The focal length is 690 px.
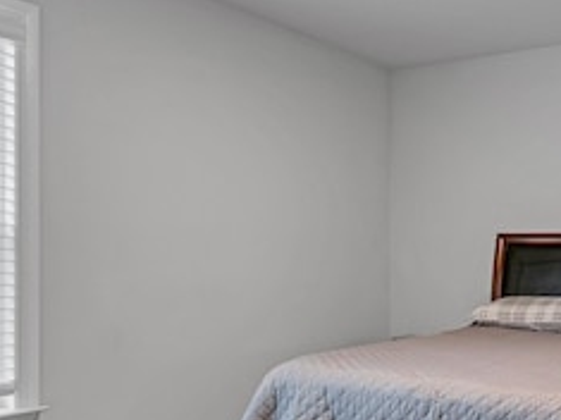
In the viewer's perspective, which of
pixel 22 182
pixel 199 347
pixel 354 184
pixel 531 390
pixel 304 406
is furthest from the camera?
pixel 354 184

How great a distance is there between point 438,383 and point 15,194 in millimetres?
1884

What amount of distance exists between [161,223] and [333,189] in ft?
4.12

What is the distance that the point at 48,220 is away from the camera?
124 inches

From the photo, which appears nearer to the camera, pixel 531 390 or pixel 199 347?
pixel 531 390

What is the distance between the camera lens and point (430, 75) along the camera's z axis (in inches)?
185

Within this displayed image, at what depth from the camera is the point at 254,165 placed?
12.9 feet

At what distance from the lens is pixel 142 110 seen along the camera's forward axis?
3.47 m

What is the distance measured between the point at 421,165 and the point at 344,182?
1.99 feet

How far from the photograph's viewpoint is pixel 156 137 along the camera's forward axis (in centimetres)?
351

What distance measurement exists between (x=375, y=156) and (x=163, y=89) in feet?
5.60

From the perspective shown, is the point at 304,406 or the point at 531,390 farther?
the point at 304,406

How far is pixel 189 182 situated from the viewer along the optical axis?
143 inches

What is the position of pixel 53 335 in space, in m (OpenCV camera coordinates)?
(-0.89, 0.53, 3.15)

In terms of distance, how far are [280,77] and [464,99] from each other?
1262mm

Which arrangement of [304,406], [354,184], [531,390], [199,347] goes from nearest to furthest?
1. [531,390]
2. [304,406]
3. [199,347]
4. [354,184]

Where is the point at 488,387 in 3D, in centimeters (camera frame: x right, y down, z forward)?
(64, 55, 201)

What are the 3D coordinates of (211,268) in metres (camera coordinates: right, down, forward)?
(-0.32, 0.31, 3.71)

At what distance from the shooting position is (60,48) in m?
3.22

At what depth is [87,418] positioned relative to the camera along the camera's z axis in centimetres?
322

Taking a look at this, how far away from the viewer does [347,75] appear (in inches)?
179

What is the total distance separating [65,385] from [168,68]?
4.99 feet

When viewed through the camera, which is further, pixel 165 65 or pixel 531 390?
pixel 165 65
